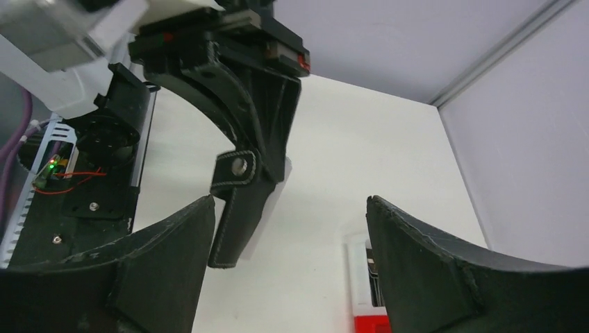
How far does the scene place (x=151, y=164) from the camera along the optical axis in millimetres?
453

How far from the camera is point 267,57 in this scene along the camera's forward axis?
183mm

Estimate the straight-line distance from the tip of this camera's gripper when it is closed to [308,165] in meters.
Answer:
0.418

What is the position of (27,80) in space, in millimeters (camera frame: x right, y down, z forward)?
(-242, -79, 271)

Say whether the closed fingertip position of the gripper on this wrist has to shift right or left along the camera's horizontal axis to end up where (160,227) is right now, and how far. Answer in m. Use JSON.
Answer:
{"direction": "left", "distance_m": 0.043}

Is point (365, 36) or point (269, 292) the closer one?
point (269, 292)

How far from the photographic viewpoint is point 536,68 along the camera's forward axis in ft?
2.089

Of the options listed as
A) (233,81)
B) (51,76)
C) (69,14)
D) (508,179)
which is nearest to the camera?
(69,14)

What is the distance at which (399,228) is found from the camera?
0.102m

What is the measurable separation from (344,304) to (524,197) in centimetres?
46.3

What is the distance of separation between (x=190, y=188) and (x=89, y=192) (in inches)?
5.10

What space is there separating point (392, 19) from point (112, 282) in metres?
0.698

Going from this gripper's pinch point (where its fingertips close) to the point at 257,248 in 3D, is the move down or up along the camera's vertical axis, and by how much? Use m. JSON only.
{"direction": "down", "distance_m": 0.105}

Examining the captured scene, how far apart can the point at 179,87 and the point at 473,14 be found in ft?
2.268

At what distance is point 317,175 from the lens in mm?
562

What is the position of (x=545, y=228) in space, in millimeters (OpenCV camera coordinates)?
(498, 120, 587)

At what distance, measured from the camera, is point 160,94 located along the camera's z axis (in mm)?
515

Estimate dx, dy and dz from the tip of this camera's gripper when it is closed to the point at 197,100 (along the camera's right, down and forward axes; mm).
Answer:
(-57, -58, 35)

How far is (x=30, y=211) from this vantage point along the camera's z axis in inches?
14.38

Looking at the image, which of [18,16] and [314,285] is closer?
[18,16]

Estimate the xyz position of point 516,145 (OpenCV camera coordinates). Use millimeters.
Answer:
(492, -49, 655)

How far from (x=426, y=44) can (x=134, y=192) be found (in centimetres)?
67.4

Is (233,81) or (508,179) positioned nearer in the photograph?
(233,81)

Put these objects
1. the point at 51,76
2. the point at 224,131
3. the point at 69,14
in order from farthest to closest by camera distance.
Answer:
1. the point at 51,76
2. the point at 224,131
3. the point at 69,14

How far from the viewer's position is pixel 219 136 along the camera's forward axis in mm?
521

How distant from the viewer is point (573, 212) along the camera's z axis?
55.1 centimetres
